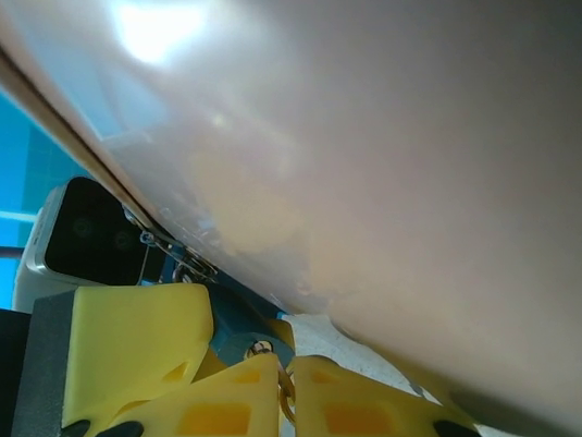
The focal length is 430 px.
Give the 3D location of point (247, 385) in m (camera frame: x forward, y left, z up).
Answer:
(0.076, 0.008, -0.030)

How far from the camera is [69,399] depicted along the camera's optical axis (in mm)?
93

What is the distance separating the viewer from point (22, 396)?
0.112 m

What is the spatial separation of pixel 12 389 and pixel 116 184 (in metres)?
0.084

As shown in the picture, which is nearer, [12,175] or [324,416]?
[324,416]

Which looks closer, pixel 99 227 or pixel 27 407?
pixel 27 407

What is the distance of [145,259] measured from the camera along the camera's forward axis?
0.190m

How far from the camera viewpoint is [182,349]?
0.323ft

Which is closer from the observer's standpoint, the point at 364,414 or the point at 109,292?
the point at 364,414

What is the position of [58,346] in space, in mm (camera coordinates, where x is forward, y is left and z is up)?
(106, 59, -32)

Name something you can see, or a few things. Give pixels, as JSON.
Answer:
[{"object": "thin key", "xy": [283, 391]}]

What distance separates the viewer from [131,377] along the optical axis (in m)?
0.095

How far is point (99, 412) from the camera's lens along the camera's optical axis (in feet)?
0.302

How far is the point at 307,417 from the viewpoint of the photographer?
67 mm

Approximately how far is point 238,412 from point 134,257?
13.3 cm

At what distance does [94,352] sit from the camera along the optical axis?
0.098 meters

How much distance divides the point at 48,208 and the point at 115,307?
0.093m

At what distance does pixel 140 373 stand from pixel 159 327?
1.1 centimetres
